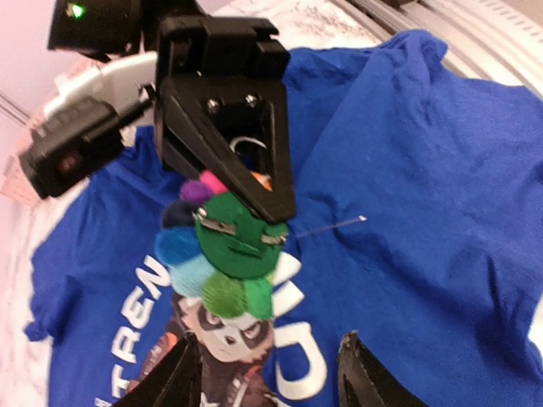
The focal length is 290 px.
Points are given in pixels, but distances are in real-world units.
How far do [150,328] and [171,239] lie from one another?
12.5 centimetres

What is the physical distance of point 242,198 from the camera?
12.5 centimetres

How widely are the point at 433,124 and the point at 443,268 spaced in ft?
0.294

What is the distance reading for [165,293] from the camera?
19.9 centimetres

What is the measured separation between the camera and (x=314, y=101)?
20.9cm

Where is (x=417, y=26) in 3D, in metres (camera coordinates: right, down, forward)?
(0.149, -0.179, 0.232)

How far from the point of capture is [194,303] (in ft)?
0.603

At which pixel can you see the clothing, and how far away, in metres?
[425,168], 0.149 metres

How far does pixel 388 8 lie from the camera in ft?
0.861

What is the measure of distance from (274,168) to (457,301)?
0.349 ft

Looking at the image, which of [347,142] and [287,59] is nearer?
[287,59]

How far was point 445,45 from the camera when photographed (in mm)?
166

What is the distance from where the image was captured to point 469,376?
0.099 metres

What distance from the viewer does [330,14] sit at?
0.274m

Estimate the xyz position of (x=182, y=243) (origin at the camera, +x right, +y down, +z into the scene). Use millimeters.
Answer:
(-35, 16, 110)

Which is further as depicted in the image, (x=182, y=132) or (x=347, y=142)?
(x=347, y=142)

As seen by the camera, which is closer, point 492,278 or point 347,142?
point 492,278

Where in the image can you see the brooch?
[238,241]

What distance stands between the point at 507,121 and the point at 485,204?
0.074 meters
